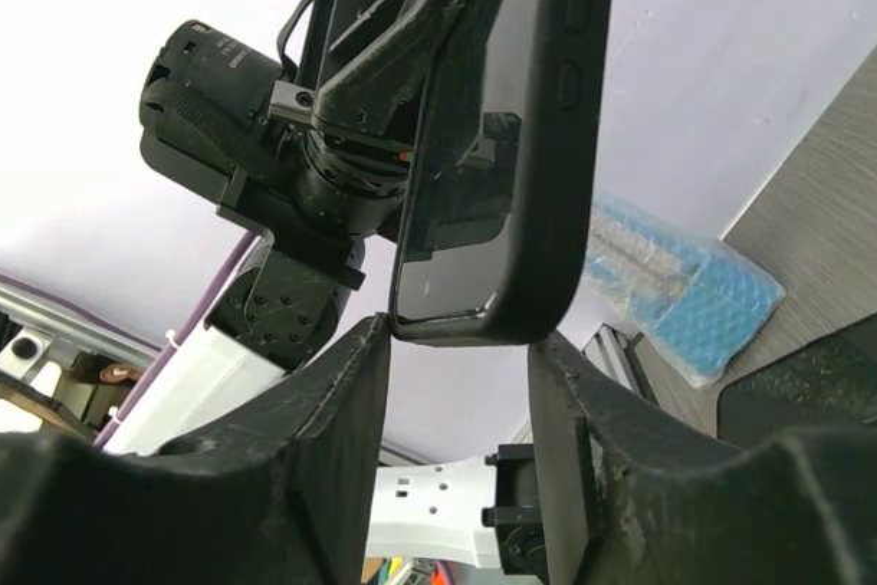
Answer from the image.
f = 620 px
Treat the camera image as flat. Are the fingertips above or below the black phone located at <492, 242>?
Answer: below
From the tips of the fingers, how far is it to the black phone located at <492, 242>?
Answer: 0.059 m
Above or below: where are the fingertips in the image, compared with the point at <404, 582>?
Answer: above
